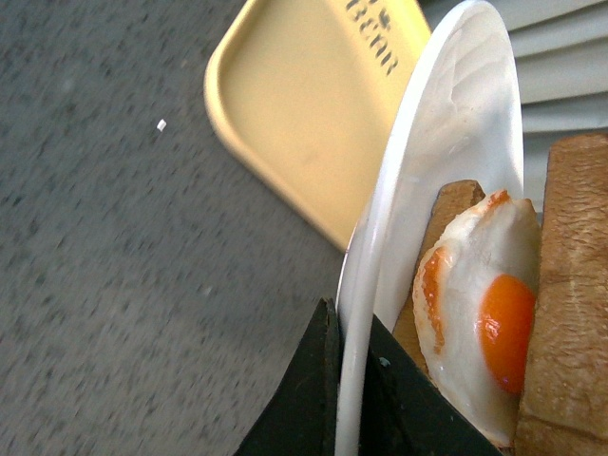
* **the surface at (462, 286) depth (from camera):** 0.115 m.
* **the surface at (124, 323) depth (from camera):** 0.141 m.
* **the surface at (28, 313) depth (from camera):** 0.120 m.
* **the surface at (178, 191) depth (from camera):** 0.159 m.
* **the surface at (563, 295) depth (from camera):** 0.099 m.
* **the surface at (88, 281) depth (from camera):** 0.133 m.
